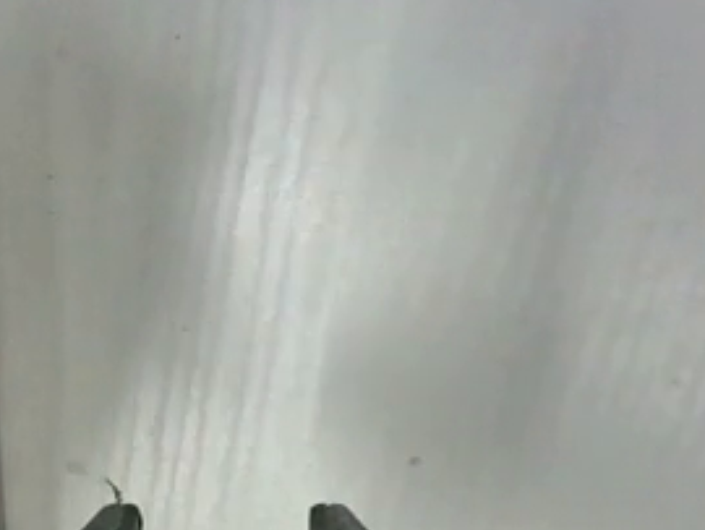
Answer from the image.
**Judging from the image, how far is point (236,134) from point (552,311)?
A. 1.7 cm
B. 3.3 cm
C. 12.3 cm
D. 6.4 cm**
D. 6.4 cm

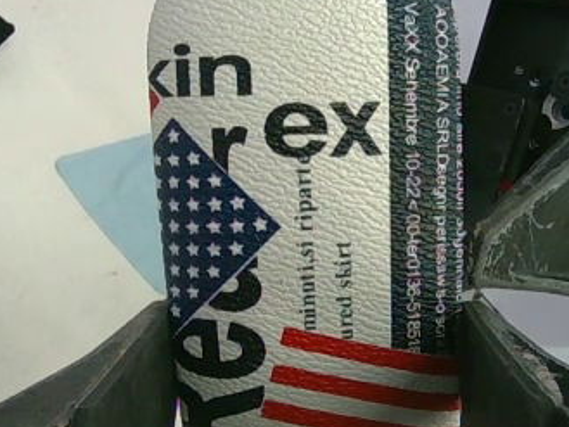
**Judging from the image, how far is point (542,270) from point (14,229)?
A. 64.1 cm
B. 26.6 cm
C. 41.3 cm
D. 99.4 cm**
C. 41.3 cm

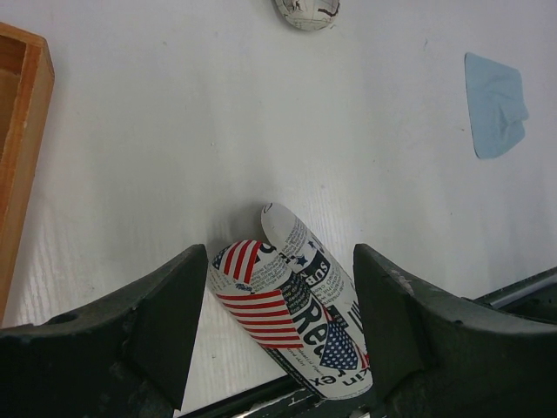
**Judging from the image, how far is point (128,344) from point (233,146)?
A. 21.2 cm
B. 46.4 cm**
A. 21.2 cm

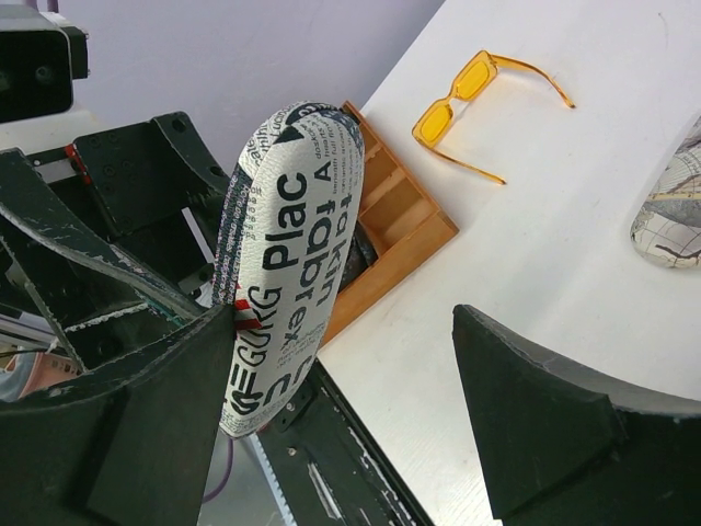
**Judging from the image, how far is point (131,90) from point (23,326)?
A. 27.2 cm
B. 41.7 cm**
B. 41.7 cm

